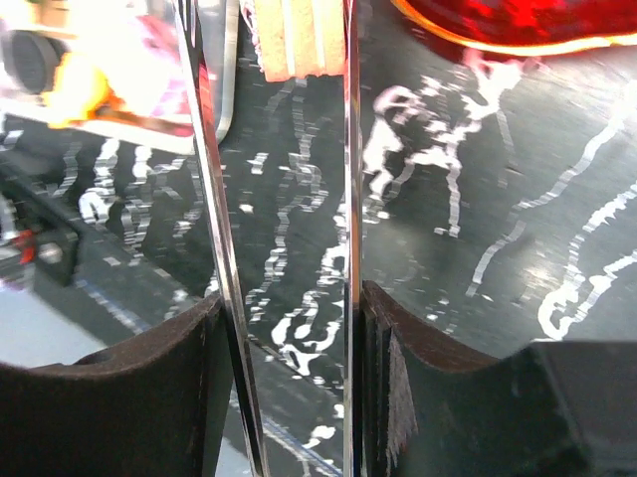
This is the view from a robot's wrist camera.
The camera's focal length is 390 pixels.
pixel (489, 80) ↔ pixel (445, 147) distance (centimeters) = 3.9
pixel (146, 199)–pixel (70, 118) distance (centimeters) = 7.9
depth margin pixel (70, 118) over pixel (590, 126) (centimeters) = 10.1
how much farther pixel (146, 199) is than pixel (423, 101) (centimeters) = 9.7
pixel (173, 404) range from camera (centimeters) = 7.3
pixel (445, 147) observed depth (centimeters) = 21.8
